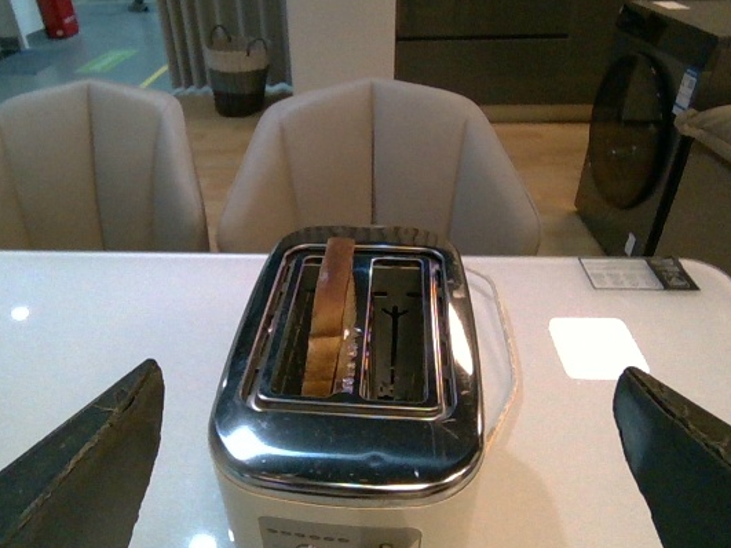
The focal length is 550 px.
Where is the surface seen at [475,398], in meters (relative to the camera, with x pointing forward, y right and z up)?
(0.318, 0.063, -0.071)

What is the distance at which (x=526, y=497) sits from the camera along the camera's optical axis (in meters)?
0.473

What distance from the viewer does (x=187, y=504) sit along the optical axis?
46.1cm

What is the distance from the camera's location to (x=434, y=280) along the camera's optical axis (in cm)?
41.2

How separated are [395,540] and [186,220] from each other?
68.2 centimetres

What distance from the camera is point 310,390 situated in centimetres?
32.3

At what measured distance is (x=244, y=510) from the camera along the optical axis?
0.942 ft

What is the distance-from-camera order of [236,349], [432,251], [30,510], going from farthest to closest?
1. [432,251]
2. [236,349]
3. [30,510]

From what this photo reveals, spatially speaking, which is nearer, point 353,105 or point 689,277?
point 689,277

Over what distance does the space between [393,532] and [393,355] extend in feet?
0.591

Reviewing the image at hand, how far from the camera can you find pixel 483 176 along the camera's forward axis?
0.878m

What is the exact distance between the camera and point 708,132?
149.9 centimetres

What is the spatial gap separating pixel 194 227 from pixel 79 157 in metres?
0.279

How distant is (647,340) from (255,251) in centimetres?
54.1

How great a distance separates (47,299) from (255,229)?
0.983 feet

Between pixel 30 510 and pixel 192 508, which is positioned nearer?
pixel 30 510

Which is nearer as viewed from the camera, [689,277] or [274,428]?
[274,428]

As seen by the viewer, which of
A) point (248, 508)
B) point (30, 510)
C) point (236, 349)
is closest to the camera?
point (30, 510)

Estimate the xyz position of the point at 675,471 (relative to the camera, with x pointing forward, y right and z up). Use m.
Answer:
(0.086, 0.048, -0.030)

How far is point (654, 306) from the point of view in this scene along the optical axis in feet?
2.281

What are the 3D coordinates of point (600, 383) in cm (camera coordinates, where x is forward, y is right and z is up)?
(58.6, 24.6, -11.5)

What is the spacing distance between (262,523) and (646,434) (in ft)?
0.795

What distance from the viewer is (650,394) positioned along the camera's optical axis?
0.303 feet
